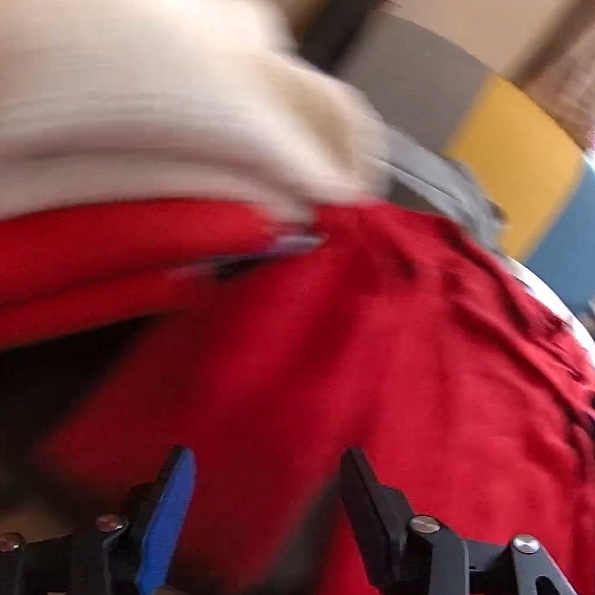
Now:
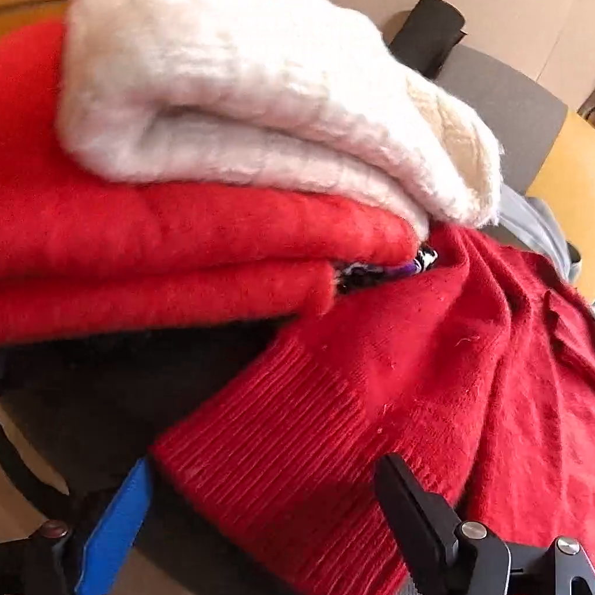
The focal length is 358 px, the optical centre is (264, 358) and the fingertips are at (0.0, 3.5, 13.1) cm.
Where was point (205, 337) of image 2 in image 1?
[87, 339]
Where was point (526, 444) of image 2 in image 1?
[420, 410]
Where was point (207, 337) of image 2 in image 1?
[87, 339]
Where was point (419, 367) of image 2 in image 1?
[290, 349]
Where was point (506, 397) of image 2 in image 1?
[395, 367]
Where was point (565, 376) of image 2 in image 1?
[467, 339]
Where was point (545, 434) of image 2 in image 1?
[441, 399]
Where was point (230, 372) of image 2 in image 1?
[113, 365]
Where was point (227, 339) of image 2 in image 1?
[106, 338]
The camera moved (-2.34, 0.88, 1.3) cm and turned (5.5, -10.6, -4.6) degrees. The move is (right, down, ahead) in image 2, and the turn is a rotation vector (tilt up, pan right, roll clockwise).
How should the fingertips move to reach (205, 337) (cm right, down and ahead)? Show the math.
Same point in image 1: (87, 339)
Lens distortion: too large to triangulate
Estimated depth: about 14.4 cm
Right of the camera = (x - centre x) * depth / focal length = (205 - 264) * 14.4 / 358 = -2.4 cm
Down from the camera = (y - centre y) * depth / focal length = (337 - 358) * 14.4 / 358 = -0.8 cm
From the fingertips = (right, down, depth) - fingertips = (-2.4, -0.8, 14.4) - (0.0, 3.5, 13.1) = (-2.4, -4.3, 1.3) cm
Is that point where the fingertips would close? no
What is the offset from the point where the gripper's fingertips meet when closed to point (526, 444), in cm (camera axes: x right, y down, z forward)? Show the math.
Same point in image 1: (420, 410)
Lens distortion: too large to triangulate
Estimated depth: about 15.0 cm
Right of the camera: about 14.0 cm
Down from the camera: about 4.6 cm
From the fingertips = (right, down, depth) - fingertips = (14.0, 4.6, 15.0) - (0.0, 3.5, 13.1) = (14.0, 1.1, 1.9) cm
Is that point where the fingertips would close? no
